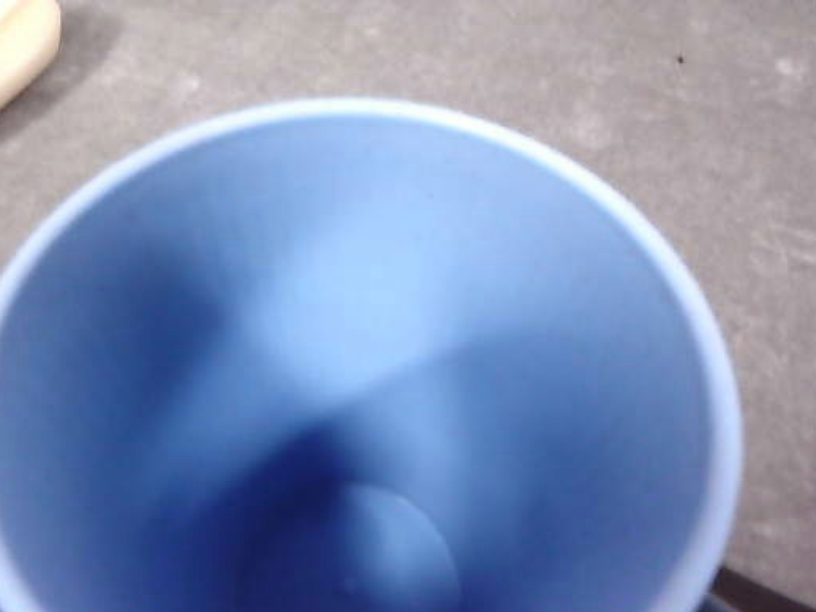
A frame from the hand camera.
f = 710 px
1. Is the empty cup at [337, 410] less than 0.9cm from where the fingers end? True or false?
False
